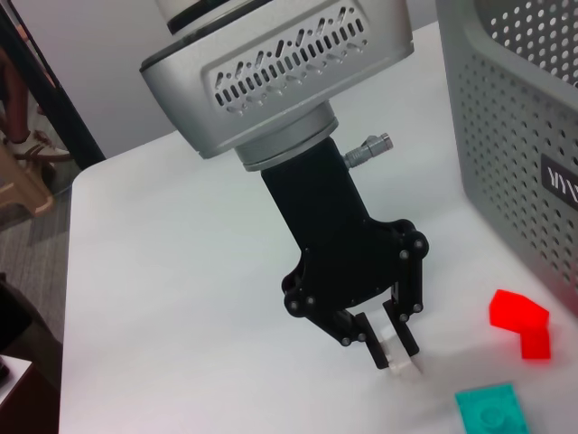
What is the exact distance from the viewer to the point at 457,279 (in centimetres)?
38.4

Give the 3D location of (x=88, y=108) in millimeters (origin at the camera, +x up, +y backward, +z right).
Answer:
(162, -796, -297)

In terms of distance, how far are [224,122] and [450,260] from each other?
0.24 meters

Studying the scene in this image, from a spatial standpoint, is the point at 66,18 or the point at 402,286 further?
the point at 66,18

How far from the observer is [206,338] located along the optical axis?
41.1 cm

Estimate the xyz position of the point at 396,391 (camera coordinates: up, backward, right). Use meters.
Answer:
(-0.105, -0.336, 0.062)

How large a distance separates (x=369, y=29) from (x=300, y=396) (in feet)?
0.77

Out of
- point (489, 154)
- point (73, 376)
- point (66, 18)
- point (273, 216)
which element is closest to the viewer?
point (489, 154)

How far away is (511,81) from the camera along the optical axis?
0.938ft

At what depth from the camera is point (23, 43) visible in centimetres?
100.7

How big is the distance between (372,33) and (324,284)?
0.13 meters

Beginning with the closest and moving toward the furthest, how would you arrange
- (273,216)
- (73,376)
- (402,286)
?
(402,286)
(73,376)
(273,216)

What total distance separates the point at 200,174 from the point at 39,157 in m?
1.93

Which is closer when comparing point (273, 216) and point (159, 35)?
point (273, 216)

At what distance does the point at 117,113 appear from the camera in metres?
0.80

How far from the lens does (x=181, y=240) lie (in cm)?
50.9

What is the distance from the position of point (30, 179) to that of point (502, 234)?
2.11 m

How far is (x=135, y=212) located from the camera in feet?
1.86

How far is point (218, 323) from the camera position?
0.42 metres

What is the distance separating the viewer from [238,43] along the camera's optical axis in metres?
0.21

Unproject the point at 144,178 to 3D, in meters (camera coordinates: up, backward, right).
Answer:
(0.046, -0.611, -0.167)

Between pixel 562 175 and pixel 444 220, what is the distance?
0.15 m

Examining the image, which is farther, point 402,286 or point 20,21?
point 20,21
